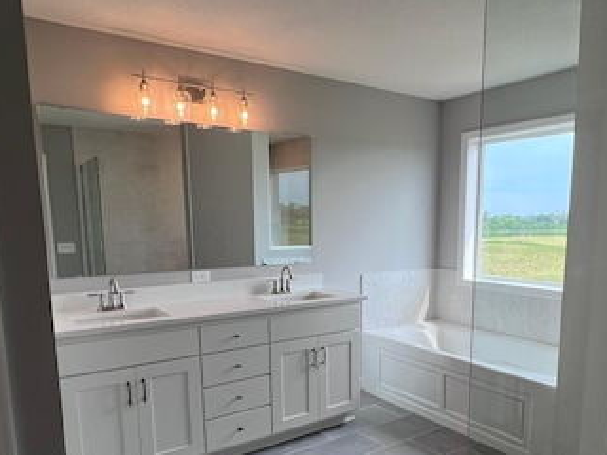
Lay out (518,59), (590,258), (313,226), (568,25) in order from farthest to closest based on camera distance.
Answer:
(313,226)
(518,59)
(568,25)
(590,258)

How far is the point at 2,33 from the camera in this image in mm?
1864

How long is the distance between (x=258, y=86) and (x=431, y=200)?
1778mm

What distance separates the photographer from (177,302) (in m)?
3.16

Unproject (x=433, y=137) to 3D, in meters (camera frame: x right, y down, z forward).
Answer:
(1.14, -0.74, 4.39)

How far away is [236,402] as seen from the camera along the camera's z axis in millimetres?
2755

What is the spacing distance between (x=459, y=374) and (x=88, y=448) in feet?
6.92

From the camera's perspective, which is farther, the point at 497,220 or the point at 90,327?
the point at 497,220

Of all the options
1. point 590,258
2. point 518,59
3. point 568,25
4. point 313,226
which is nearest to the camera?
point 590,258

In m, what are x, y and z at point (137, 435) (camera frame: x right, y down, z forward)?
(-0.81, 1.04, 2.46)

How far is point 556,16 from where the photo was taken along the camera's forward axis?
255 centimetres

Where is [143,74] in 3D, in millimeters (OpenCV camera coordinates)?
(-880, -831, 3138)

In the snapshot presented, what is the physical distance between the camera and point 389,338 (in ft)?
11.9

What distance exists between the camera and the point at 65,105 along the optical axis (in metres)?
2.95

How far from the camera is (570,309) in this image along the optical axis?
2.31 metres

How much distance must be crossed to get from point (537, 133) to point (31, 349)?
3247mm

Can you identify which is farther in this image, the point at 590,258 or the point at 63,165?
the point at 63,165

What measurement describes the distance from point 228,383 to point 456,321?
224 centimetres

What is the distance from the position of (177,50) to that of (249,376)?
195cm

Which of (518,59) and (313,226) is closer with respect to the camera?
(518,59)

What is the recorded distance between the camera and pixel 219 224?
3360 millimetres

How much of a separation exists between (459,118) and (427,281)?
1389mm

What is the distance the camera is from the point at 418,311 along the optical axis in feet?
14.0
